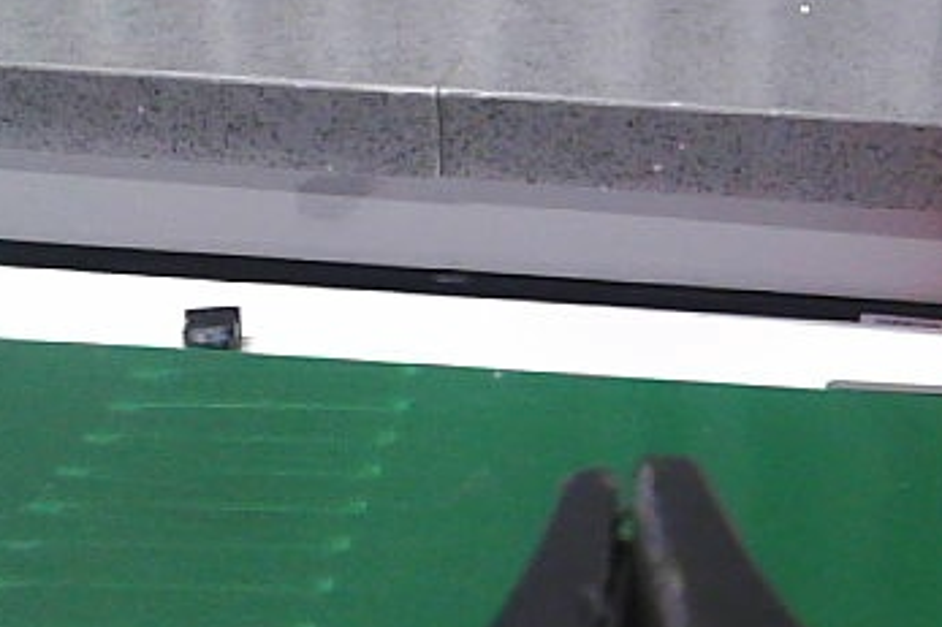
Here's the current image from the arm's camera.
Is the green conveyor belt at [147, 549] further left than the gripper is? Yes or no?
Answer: yes
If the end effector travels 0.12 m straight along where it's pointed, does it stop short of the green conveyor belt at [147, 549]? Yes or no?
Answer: yes
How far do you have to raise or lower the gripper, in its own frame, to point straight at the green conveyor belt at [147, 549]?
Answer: down by 0.113 m
